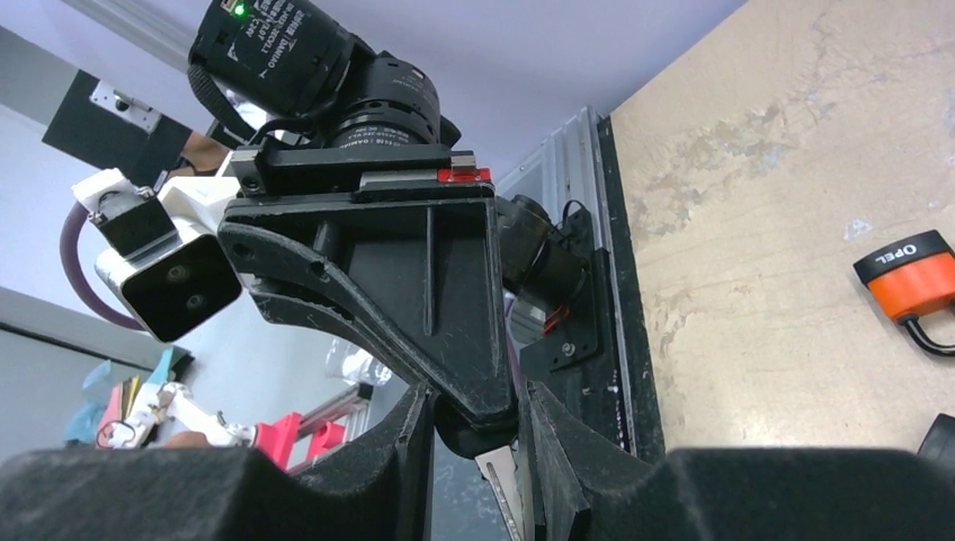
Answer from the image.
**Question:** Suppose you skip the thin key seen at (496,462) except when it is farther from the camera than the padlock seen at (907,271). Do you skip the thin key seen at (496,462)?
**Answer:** yes

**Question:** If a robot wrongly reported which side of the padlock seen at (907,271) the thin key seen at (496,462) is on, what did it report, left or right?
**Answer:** right

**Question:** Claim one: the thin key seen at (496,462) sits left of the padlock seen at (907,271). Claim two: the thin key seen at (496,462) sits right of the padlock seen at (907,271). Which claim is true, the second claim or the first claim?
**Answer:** the first claim

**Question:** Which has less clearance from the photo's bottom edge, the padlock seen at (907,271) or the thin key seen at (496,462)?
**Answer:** the thin key

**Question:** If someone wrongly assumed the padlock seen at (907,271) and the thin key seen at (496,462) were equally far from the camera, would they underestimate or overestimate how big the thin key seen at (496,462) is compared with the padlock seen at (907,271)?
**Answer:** overestimate

